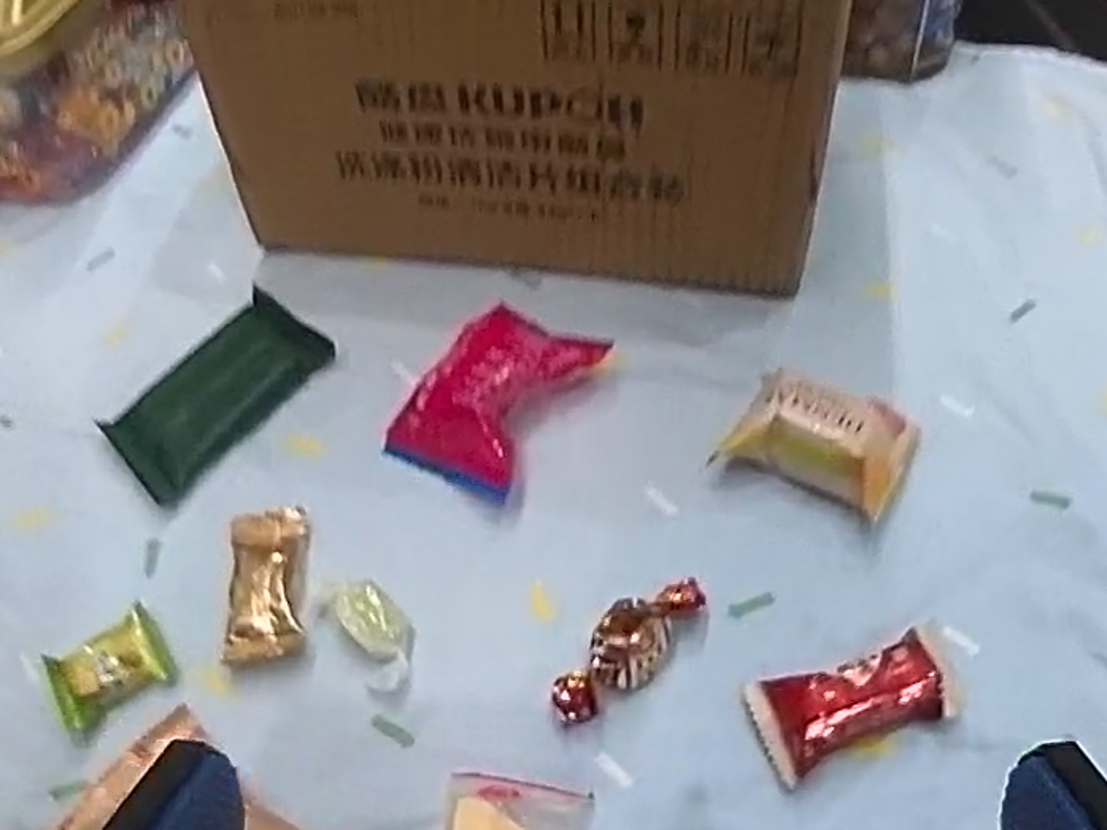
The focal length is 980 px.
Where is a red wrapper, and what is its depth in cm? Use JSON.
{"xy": [807, 719], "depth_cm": 27.3}
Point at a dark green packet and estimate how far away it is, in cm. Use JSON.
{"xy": [259, 354], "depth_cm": 35.7}
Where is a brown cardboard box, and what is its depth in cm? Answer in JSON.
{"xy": [489, 40], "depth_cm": 29.7}
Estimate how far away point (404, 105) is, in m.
0.324
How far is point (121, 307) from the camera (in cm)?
38.9
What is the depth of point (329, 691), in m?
0.294
